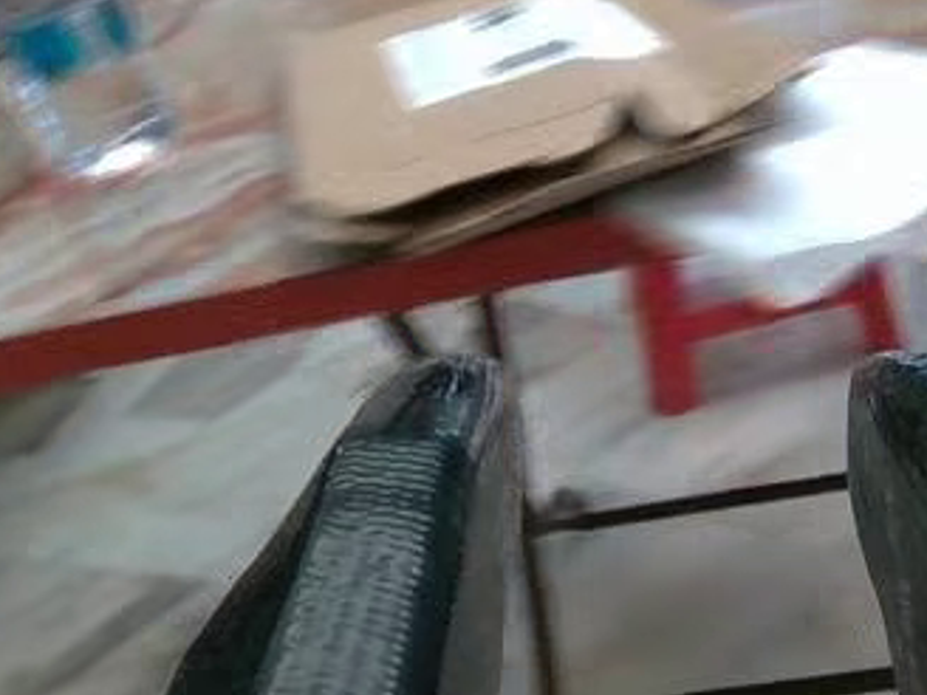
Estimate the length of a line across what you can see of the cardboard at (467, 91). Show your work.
Real size: about 16.6 cm
Opposite edges: (291, 150), (715, 9)
Size in pixels = sqrt((715 - 291)^2 + (150 - 9)^2) = 447 px
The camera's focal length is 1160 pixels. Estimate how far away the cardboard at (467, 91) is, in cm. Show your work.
Distance from the camera = focal length * real size / size in pixels = 1160 * 16.6 / 447 = 43.1 cm
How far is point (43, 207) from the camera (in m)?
0.470
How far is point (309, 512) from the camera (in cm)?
6.7
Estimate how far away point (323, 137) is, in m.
0.400
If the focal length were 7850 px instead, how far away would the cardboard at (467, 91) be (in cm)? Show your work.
Distance from the camera = focal length * real size / size in pixels = 7850 * 16.6 / 447 = 291.5 cm
